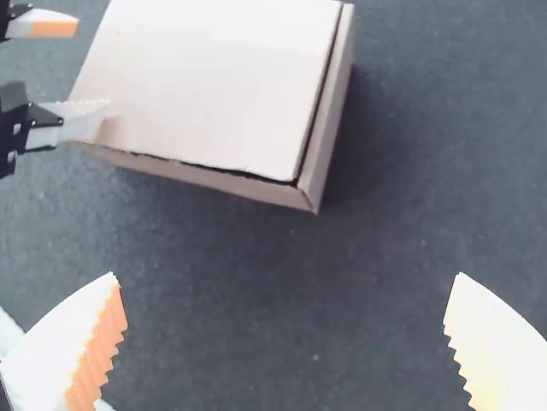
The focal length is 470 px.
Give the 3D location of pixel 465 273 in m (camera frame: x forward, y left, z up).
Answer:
(0.322, -0.137, -0.043)

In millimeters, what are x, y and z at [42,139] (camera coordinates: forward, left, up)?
(245, 142, 46)

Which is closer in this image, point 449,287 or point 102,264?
point 449,287

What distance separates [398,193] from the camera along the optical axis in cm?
33.6

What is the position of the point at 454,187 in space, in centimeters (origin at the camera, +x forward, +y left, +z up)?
(33.1, -13.0, 2.1)

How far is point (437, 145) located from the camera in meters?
0.34

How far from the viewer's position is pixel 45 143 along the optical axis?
249mm

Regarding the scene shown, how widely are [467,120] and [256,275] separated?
0.664ft

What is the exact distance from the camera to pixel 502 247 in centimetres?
32.0

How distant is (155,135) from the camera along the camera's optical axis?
0.27m

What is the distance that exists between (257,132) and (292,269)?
0.393ft

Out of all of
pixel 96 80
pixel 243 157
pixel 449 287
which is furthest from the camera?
pixel 449 287

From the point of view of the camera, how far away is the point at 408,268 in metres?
0.33

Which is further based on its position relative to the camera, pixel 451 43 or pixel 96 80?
pixel 451 43

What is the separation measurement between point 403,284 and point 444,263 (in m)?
0.04

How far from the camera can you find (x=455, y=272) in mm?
323

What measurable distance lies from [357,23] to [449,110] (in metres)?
0.10

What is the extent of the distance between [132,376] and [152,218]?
5.11 inches

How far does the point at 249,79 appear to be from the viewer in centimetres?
26.6

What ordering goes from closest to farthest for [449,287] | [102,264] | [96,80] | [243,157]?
[243,157], [96,80], [449,287], [102,264]

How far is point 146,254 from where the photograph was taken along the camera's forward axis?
356 millimetres

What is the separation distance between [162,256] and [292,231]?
0.10 m

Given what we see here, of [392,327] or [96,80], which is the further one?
[392,327]
